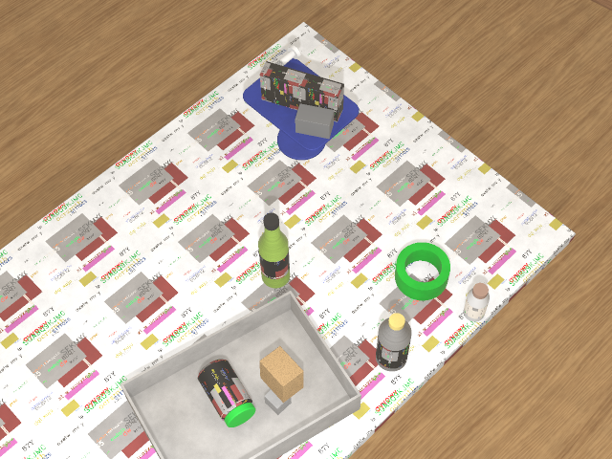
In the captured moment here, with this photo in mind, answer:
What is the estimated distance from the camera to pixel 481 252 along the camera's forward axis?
217.9 centimetres

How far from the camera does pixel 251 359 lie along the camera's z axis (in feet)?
6.760

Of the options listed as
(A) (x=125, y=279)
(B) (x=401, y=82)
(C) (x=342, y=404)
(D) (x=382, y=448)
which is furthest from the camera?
(B) (x=401, y=82)

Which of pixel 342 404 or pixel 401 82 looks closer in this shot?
pixel 342 404

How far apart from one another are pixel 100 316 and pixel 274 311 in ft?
1.185

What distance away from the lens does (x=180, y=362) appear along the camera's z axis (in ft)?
6.636

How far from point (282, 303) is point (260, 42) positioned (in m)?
1.669

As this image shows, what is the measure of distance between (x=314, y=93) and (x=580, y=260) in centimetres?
132.3

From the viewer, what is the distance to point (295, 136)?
2161mm

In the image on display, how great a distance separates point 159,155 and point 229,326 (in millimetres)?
497

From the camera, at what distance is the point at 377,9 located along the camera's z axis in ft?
11.827

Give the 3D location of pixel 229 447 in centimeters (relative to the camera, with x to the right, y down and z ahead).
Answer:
(-14.6, 41.7, 197.0)

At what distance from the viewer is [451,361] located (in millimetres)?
2937

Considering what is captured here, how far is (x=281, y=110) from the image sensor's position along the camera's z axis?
2195 mm

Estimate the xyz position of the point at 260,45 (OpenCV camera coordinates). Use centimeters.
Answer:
(-15.6, -63.2, 352.9)

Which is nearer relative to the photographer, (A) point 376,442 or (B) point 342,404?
(B) point 342,404

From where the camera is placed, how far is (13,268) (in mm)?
2174

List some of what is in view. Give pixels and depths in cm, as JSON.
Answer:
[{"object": "box", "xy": [300, 89], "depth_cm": 212.6}]
